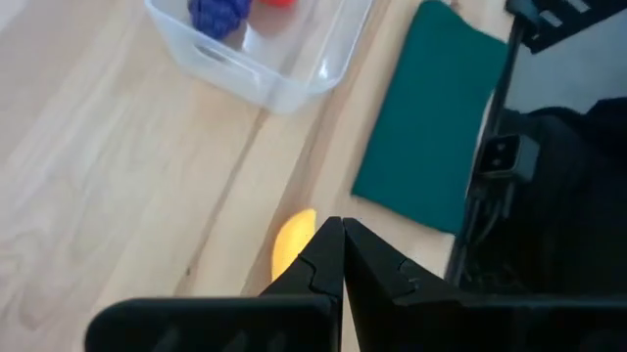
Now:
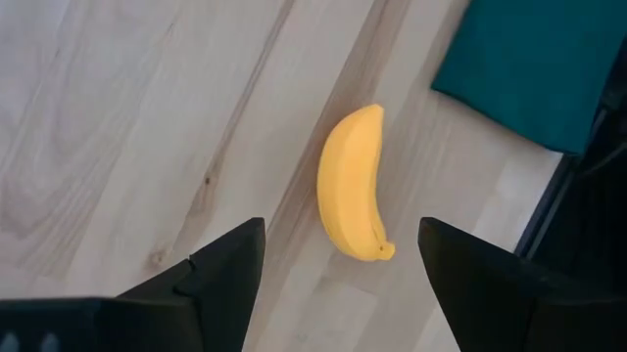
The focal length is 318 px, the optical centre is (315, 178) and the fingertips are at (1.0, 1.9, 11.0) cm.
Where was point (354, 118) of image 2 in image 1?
[295, 220]
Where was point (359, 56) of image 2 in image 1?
[297, 177]
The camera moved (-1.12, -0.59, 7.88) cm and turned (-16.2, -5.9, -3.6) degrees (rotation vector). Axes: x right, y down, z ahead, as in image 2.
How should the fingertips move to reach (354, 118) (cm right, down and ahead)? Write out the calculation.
Same point in image 1: (295, 220)
Lens distortion: small
Without the rotation = (295, 220) rotated by (16.2, 5.9, 3.6) degrees = (328, 129)
Parallax in x = 328 - 354 = -26 px
Pixels from centre = 328 - 315 = 13 px
Depth = (focal length * move right - pixels from centre * move ahead) / parallax = (318 * (-1.12) - 13 * 7.88) / (-26) = (-356.16 - 102.44) / (-26) = -458.6 / (-26) = 17.6 cm
Right of the camera = (x - centre x) * depth / focal length = (354 - 315) * 17.6 / 318 = 2.2 cm
Down from the camera = (y - centre y) * depth / focal length = (118 - 178) * 17.6 / 318 = -3.3 cm
Offset = (right, down, depth) - fingertips = (2.2, -3.3, 17.6) - (1.0, 1.9, 11.0) = (1.2, -5.2, 6.6) cm
Between the fingers? no
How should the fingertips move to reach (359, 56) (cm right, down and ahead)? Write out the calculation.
Same point in image 1: (297, 177)
Lens distortion: small
Without the rotation = (297, 177) rotated by (16.2, 5.9, 3.6) degrees = (333, 84)
Parallax in y = 84 - 56 = 28 px
Pixels from centre = 84 - 178 = -94 px
Depth = (focal length * move down - pixels from centre * move ahead) / parallax = (318 * (-0.59) - (-94) * 7.88) / 28 = (-187.62 - (-740.72)) / 28 = 553.1 / 28 = 19.8 cm
Right of the camera = (x - centre x) * depth / focal length = (359 - 315) * 19.8 / 318 = 2.7 cm
Down from the camera = (y - centre y) * depth / focal length = (56 - 178) * 19.8 / 318 = -7.6 cm
Offset = (right, down, depth) - fingertips = (2.7, -7.6, 19.8) - (1.0, 1.9, 11.0) = (1.7, -9.5, 8.8) cm
Between the fingers? no
